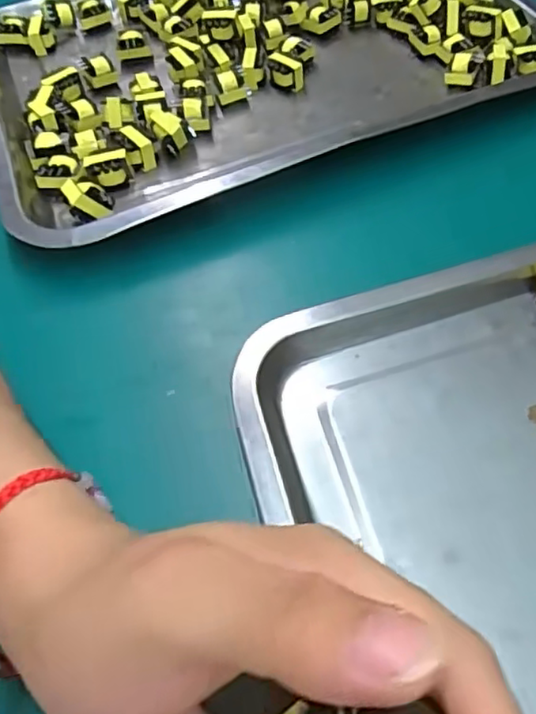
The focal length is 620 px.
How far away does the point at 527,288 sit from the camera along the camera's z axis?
30.8 centimetres

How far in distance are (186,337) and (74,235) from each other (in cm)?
7.9

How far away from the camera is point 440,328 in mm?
304

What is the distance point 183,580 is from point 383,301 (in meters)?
0.184

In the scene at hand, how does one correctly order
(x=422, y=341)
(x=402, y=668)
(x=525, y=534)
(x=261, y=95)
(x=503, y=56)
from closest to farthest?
(x=402, y=668) → (x=525, y=534) → (x=422, y=341) → (x=503, y=56) → (x=261, y=95)

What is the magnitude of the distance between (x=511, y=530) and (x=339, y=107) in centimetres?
28.3

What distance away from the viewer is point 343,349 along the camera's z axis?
30.3cm

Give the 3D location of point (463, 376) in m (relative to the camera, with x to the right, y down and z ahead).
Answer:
(0.092, 0.008, 0.291)

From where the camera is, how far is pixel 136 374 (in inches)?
12.11

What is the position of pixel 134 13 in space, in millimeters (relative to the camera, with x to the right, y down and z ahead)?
(-105, -268, 460)

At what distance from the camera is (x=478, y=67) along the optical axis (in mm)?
384

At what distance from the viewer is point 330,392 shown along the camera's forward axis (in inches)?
11.66

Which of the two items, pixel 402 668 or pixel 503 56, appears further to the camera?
pixel 503 56

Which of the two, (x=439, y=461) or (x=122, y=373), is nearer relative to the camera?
(x=439, y=461)

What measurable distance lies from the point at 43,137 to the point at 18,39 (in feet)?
0.454

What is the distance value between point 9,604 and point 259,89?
0.344 meters

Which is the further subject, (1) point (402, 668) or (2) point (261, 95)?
(2) point (261, 95)

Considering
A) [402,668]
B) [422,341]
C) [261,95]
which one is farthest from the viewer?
[261,95]

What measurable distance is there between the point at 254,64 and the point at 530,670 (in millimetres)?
370

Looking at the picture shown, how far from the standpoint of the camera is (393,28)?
0.433m

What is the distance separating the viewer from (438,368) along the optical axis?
11.62 inches

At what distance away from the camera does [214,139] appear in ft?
1.284

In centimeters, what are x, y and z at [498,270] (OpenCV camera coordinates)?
(11.7, -4.4, 30.5)
